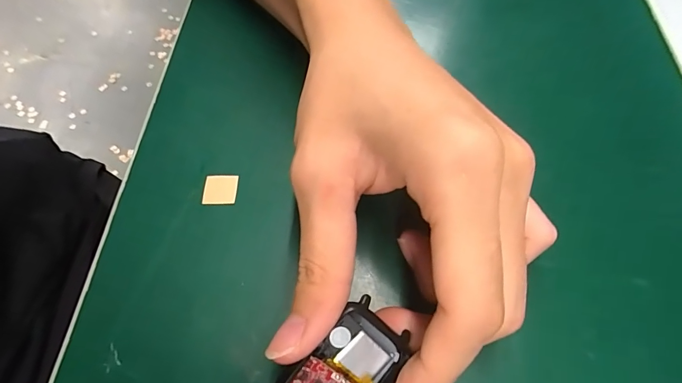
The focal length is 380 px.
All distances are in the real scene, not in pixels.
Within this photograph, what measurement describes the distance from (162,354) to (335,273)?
0.274 ft

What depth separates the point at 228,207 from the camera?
178 millimetres

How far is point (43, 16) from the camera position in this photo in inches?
51.34

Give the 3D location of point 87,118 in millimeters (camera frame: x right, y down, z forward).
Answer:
(-751, -215, 1126)

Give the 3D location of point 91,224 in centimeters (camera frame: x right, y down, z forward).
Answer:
(-23.5, 3.1, 35.7)

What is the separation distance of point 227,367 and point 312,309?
5.4 centimetres

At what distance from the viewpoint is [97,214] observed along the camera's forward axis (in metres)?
0.369

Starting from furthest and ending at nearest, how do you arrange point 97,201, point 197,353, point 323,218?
point 97,201 → point 197,353 → point 323,218

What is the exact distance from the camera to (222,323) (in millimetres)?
157

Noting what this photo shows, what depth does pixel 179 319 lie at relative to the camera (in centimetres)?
15.8

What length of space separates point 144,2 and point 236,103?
1436 mm

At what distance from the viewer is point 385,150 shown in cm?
12.5

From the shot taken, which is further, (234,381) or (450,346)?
(234,381)

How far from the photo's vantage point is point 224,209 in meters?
0.178

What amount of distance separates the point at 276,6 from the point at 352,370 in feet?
0.579

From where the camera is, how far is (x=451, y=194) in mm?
108

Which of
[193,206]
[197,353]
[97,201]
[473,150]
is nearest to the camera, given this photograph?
[473,150]

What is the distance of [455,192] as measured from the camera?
4.25 inches

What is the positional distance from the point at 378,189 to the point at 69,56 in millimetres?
1480

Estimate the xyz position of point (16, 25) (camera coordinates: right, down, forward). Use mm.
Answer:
(-1093, -561, 1281)

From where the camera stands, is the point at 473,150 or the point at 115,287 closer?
the point at 473,150

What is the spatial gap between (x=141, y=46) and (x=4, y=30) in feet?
1.519
